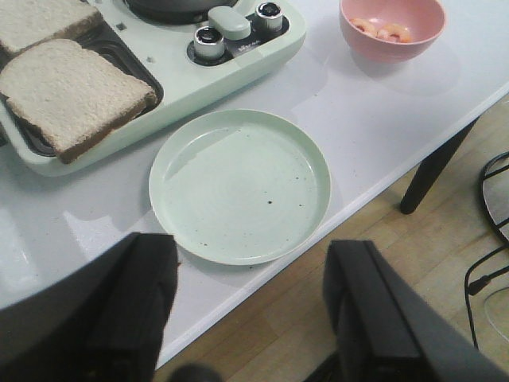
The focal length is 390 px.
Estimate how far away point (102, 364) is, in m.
0.07
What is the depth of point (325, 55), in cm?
53.5
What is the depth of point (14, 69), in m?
0.39
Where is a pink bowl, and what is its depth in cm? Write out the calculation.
Location: (423, 16)
Edges: (342, 31), (441, 31)
Size in pixels = 441 − 342 = 99 px
True size ≈ 12.0 cm
Distance = focal length × true size ÷ size in pixels = 390 × 12.0 ÷ 99 = 47.3 cm
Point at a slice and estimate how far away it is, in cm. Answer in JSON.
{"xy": [73, 97], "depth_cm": 37.1}
